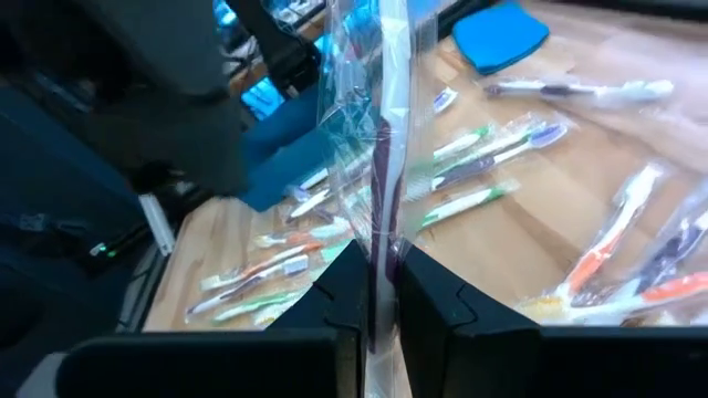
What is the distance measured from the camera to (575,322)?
197 mm

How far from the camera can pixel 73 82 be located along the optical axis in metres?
0.14

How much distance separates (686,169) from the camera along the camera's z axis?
0.24m

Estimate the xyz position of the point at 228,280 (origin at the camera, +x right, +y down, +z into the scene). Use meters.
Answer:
(-0.159, 0.108, 0.462)

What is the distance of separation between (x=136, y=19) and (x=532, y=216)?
28.2 cm

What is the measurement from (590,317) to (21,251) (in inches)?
37.10

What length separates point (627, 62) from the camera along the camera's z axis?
0.34 m

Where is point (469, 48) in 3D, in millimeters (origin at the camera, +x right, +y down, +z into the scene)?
(172, -217, 525)

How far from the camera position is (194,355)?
35 millimetres

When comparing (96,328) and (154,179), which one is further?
(96,328)

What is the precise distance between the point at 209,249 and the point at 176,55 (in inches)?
20.33

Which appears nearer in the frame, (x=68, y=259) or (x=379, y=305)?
(x=379, y=305)

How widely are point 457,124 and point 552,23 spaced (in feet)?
0.65

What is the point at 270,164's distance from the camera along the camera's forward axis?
49.6 cm

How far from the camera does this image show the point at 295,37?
1.875 feet

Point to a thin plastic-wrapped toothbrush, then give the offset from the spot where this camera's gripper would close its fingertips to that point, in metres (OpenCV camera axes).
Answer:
(382,166), offset (-0.004, -0.025, -0.027)

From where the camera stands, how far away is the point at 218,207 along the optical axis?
0.66 meters

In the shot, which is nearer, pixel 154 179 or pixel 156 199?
pixel 154 179
